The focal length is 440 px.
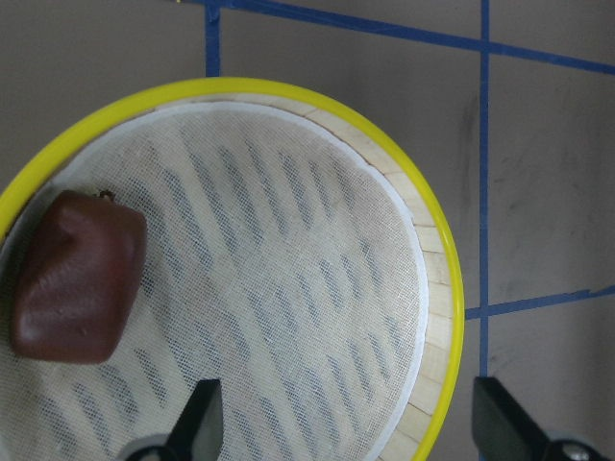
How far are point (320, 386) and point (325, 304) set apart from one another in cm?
4.3

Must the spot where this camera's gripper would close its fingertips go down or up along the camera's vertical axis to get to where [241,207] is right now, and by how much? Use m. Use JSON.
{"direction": "up", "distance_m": 0.069}

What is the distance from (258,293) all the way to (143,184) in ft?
0.242

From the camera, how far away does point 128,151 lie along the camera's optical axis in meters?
0.187

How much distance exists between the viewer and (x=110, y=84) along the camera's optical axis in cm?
26.4

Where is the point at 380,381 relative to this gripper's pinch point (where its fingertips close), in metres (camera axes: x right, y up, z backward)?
(0.027, -0.027, -0.089)

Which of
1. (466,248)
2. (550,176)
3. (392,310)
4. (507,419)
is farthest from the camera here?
(550,176)

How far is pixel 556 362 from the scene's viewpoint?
0.450m

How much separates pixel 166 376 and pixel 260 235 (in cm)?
7.8

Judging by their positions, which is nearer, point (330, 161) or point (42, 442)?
point (42, 442)

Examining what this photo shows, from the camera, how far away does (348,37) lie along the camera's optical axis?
33.0 centimetres

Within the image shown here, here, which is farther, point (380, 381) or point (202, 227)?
point (380, 381)

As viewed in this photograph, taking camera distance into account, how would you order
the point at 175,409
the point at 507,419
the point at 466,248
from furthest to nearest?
the point at 466,248 > the point at 175,409 > the point at 507,419

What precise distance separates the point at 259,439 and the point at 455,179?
0.865 ft

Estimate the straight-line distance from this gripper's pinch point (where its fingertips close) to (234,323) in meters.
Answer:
0.074

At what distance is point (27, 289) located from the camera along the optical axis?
15.8cm

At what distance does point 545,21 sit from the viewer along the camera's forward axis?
420 millimetres

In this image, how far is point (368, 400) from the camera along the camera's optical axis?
9.74 inches

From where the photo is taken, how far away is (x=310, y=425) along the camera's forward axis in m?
0.233

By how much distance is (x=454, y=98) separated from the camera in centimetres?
37.6

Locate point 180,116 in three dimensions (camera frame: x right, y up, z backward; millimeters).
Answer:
(-57, 49, -194)

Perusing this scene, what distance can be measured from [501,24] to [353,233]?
0.285 meters

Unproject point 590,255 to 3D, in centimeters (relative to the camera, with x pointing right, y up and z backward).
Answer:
(29.2, -2.8, -46.5)

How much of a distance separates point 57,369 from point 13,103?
0.153m

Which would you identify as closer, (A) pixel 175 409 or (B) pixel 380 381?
(A) pixel 175 409

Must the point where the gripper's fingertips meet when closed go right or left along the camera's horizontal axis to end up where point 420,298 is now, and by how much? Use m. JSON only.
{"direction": "right", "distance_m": 0.048}

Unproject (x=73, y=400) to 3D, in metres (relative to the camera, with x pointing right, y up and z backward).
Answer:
(-0.100, -0.072, -0.187)
